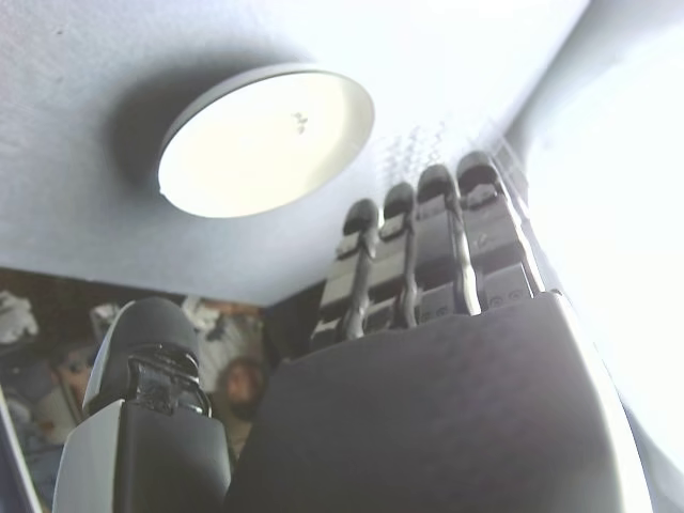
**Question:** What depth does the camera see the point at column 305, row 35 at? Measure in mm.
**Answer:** 241 mm

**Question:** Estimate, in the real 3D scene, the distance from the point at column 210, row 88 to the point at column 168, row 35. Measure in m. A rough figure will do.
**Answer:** 0.05 m

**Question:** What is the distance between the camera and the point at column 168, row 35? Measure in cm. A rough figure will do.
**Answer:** 20 cm

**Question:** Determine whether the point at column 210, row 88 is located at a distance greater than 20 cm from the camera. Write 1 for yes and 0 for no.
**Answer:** 1

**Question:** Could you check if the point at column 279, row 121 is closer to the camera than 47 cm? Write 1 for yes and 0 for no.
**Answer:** 1

